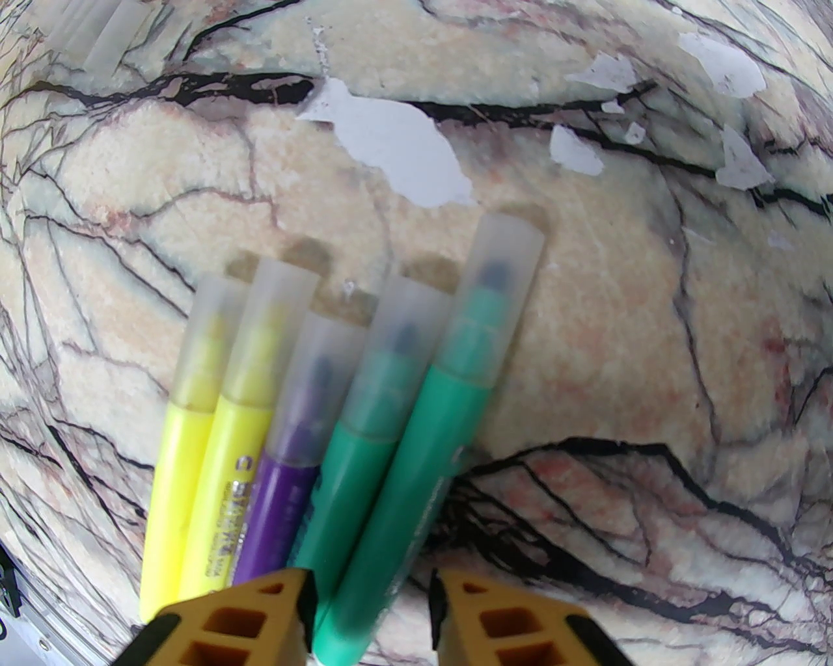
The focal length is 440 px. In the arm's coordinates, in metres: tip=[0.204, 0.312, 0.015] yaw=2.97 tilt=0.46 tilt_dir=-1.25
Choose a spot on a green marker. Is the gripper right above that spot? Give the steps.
Green marker: at (444, 421)
Spot straight below the gripper: (388, 546)
Error right in the picture ≈ 0.011 m
Error up in the picture ≈ 0.030 m
Picture right, in the arm's axes = (cos(yaw), sin(yaw)) = (cos(2.97), sin(2.97)) = (-0.985, 0.171)
Picture up, in the arm's axes = (-sin(yaw), cos(yaw)) = (-0.171, -0.985)
Move = error right × picture right + error up × picture up = 0.011 × (-0.985, 0.171) + 0.030 × (-0.171, -0.985) = (-0.016, -0.028) m
Goal = tip + move = (0.204, 0.312) + (-0.016, -0.028) = (0.188, 0.284) m
Length of the move = √((-0.016)² + (-0.028)²) = 0.032 m
Lined up (within 0.02 m)? 0.032 ≥ 0.02, so no
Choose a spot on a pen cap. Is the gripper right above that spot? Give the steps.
Pen cap: at (504, 253)
Spot straight below the gripper: (388, 546)
Error right in the picture ≈ 0.024 m
Error up in the picture ≈ 0.067 m
Picture right, in the arm's axes = (cos(yaw), sin(yaw)) = (cos(2.97), sin(2.97)) = (-0.985, 0.171)
Picture up, in the arm's axes = (-sin(yaw), cos(yaw)) = (-0.171, -0.985)
Move = error right × picture right + error up × picture up = 0.024 × (-0.985, 0.171) + 0.067 × (-0.171, -0.985) = (-0.035, -0.062) m
Goal = tip + move = (0.204, 0.312) + (-0.035, -0.062) = (0.169, 0.250) m
Length of the move = √((-0.035)² + (-0.062)²) = 0.071 m
Lined up (within 0.02 m)? 0.071 ≥ 0.02, so no
